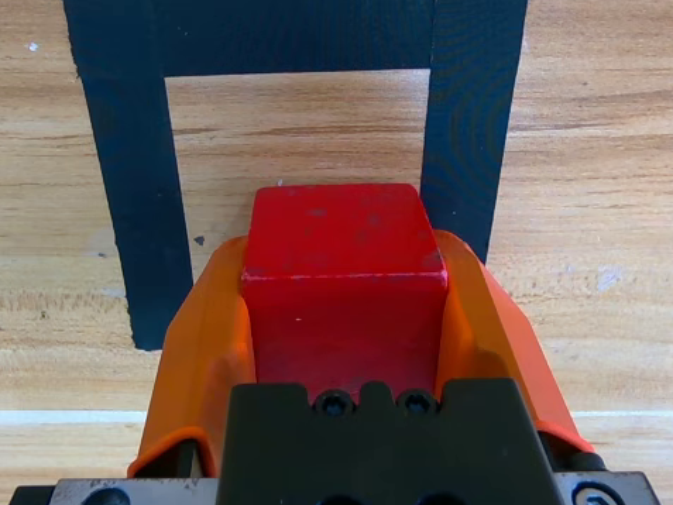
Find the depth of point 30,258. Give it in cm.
15.1 cm

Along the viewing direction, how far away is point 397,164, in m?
0.140 m

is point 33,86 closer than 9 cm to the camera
nope

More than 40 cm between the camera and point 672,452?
nope

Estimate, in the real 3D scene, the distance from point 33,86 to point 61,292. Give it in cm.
6.0 cm

